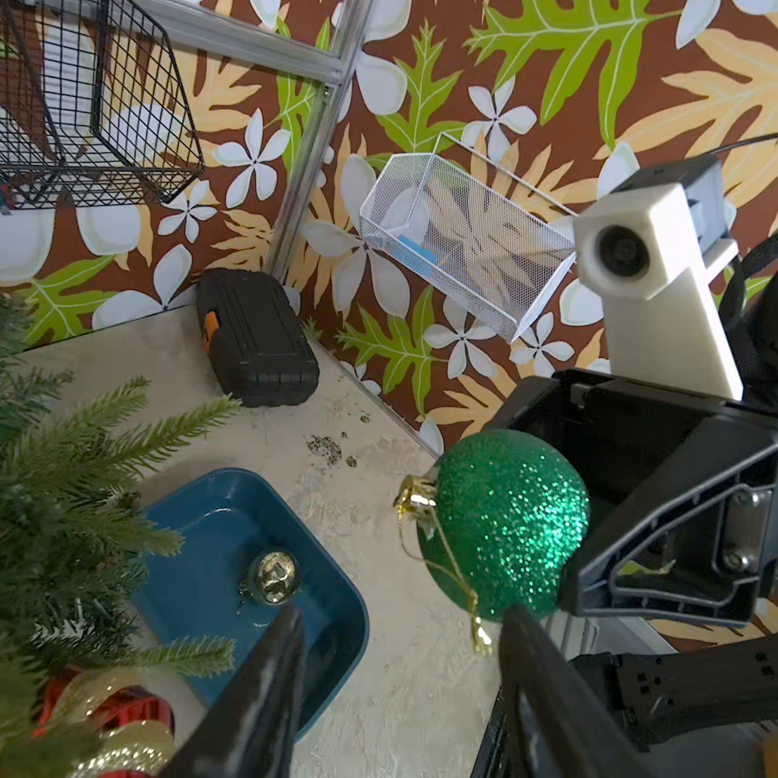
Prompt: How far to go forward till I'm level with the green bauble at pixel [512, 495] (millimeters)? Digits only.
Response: 37

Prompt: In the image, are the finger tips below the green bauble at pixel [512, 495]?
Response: yes

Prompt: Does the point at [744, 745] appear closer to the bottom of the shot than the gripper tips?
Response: yes

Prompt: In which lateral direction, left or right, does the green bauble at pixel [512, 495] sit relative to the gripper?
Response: right

